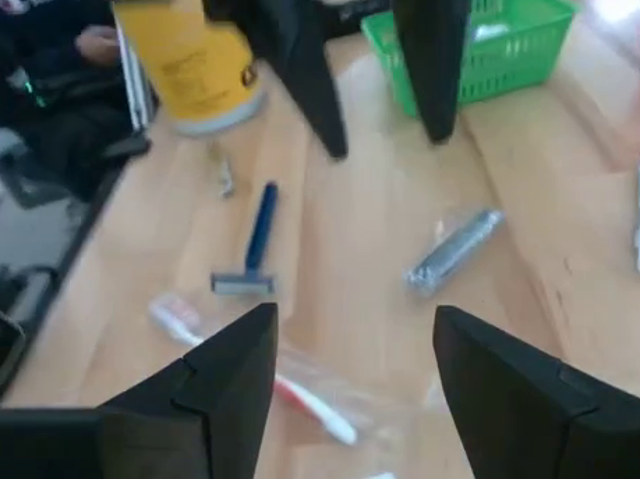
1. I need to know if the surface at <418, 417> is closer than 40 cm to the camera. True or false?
true
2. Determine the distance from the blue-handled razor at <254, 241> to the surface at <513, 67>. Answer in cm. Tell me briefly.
The distance is about 25.1 cm.
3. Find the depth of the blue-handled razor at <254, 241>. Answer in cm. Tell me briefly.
Looks like 32.0 cm.
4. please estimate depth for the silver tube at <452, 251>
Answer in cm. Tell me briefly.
About 26.6 cm from the camera.
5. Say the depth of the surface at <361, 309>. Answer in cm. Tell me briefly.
The depth is 26.5 cm.
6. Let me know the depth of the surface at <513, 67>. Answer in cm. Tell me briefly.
Roughly 36.5 cm.
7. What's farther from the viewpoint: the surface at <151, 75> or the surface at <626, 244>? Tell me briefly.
Looks like the surface at <151, 75>.
